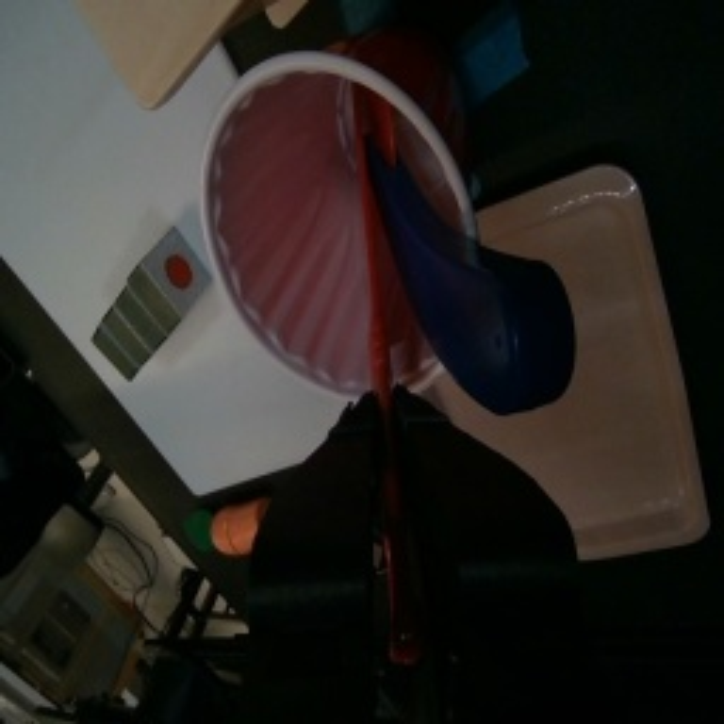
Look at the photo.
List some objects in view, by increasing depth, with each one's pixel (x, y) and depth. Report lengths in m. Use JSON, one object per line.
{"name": "wooden cutting board", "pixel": [154, 46], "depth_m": 0.137}
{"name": "blue cloth", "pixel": [490, 55], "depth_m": 0.207}
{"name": "beige tray", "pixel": [617, 453], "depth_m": 0.297}

